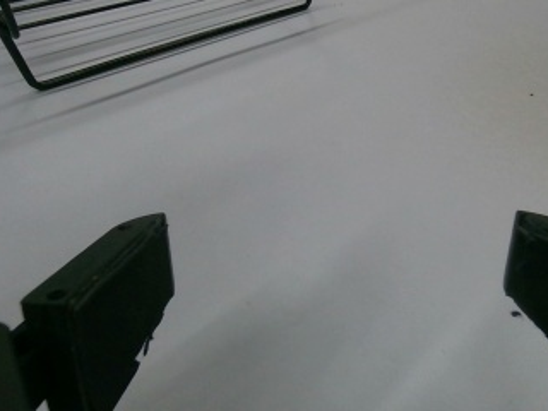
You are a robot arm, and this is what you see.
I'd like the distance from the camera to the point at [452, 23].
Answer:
11.6 inches or so.
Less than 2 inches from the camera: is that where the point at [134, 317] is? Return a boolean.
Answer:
False
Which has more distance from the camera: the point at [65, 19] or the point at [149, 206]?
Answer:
The point at [65, 19] is deeper.
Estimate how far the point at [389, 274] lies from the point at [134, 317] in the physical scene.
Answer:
Looks like 4.1 inches.
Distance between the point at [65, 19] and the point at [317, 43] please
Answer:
It comes to 6.6 inches.
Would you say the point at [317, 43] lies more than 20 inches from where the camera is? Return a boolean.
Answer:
False
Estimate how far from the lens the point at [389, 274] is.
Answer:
I'd estimate 5.9 inches.
